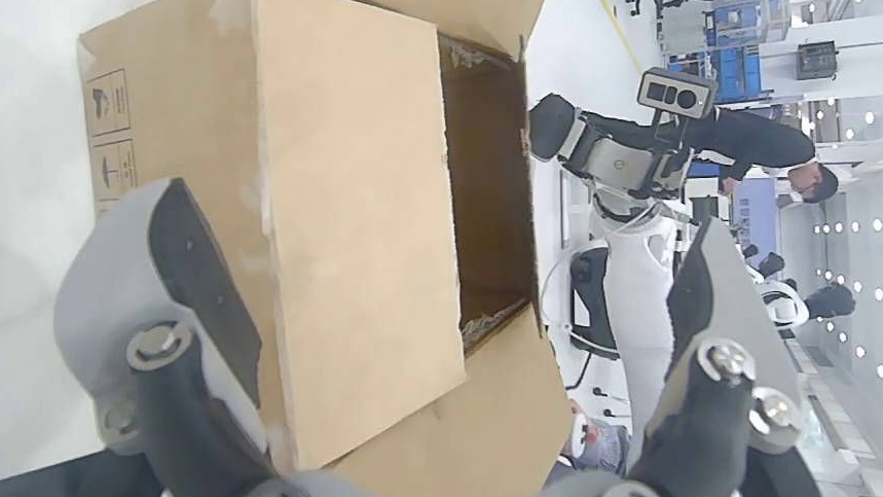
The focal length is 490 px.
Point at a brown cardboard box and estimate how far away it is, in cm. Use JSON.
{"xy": [335, 91], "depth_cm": 24.4}
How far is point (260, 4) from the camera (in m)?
0.211
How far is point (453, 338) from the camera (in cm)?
31.8
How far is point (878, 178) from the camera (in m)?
7.321
